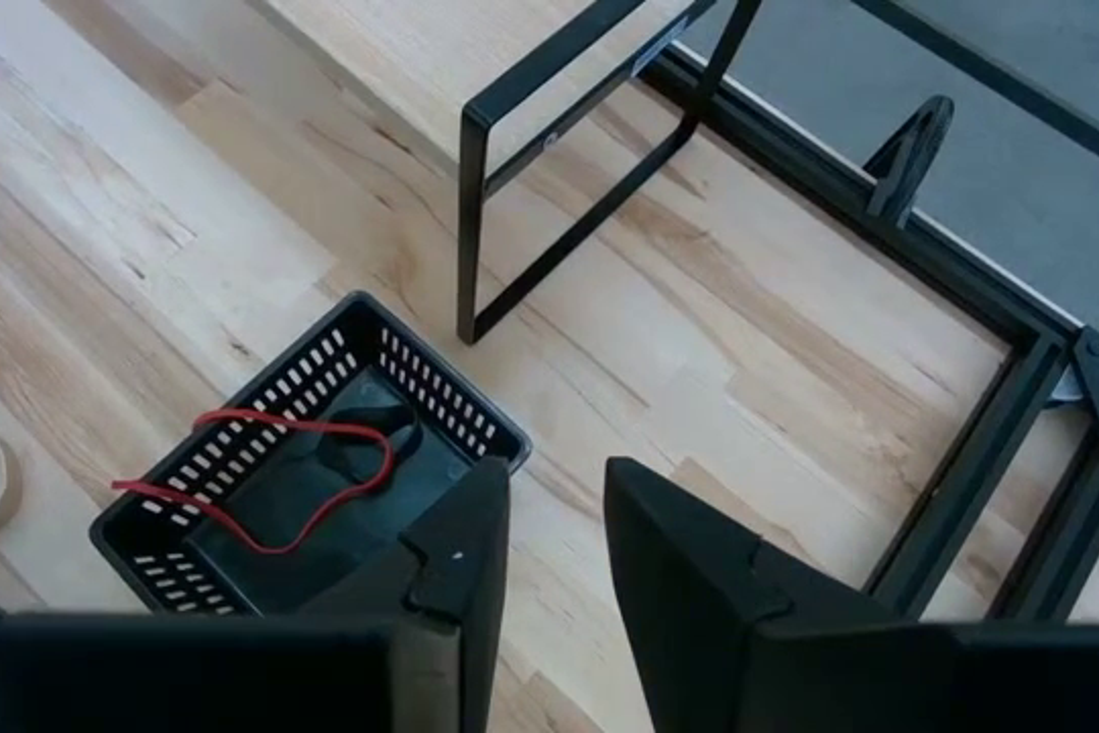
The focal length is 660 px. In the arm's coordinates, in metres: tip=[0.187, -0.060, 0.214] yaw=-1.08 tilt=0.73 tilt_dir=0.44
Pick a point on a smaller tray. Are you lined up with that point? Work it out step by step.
Smaller tray: pixel (314, 479)
Going straight down, the gripper lands at: (495, 577)
Gap right in the image ~ -0.091 m
Gap up in the image ~ 0.046 m
Image right, in the arm's axes = (cos(yaw), sin(yaw)) = (cos(-1.08), sin(-1.08)) = (0.471, -0.882)
Image up, in the arm's axes = (-sin(yaw), cos(yaw)) = (0.882, 0.471)
Move = gap right * image right + gap up * image up = -0.091 * (0.471, -0.882) + 0.046 * (0.882, 0.471) = (-0.002, 0.102) m
Goal = tip + move = (0.187, -0.060) + (-0.002, 0.102) = (0.185, 0.042) m
Distance to move = sqrt((-0.002)**2 + 0.102**2) = 0.102 m
Lined up (within 0.02 m)? 0.102 >= 0.02, so no
